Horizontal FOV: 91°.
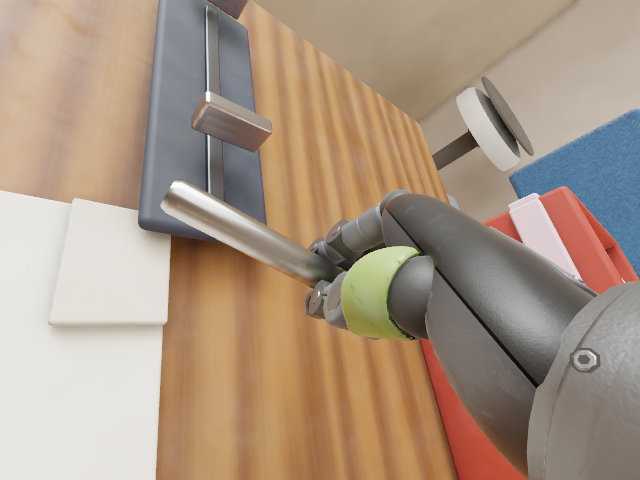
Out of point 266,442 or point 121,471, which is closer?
point 121,471

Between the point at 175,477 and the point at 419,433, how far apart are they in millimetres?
250

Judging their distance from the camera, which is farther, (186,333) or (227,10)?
(227,10)

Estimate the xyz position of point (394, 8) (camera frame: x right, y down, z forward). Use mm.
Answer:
(420, -1306, 1779)

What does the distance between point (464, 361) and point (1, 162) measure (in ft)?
0.884

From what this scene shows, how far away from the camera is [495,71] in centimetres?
220.8

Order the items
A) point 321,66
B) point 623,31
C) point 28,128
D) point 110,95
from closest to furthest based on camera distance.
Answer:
point 28,128 < point 110,95 < point 321,66 < point 623,31

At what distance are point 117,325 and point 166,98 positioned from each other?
0.181 m

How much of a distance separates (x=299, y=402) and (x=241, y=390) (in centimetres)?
5.4

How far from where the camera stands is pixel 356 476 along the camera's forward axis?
26.4cm

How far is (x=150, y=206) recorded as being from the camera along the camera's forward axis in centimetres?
21.2

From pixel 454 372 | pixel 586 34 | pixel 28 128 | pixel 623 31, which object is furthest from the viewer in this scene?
pixel 586 34

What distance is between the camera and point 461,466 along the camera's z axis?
33.9 centimetres

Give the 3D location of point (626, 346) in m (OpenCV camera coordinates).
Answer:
(0.044, 0.015, 0.045)

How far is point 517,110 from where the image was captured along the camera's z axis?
2.054m

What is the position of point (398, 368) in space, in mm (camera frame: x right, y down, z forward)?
(88, 145, 355)

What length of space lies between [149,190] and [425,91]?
2554mm

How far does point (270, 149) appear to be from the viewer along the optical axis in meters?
0.368

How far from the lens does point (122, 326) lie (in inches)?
7.68

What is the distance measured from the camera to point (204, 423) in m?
0.207

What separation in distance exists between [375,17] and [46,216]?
82.90 inches

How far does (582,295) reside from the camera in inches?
2.57
